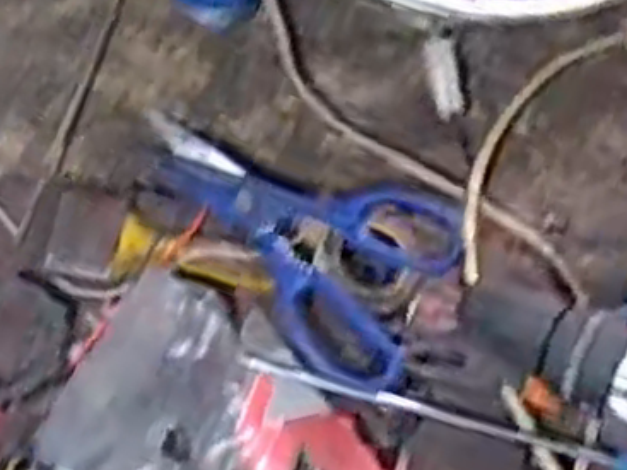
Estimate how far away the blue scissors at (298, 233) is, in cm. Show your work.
Opposite edges: (151, 180), (458, 271)
Real size across the view ≈ 16.9 cm
Apparent size = √((458 - 151)² + (271 - 180)²) = 320 px
Focal length ≈ 1150 px
Distance from the camera = focal length · real size / apparent size = 1150 · 16.9 / 320 = 60.7 cm
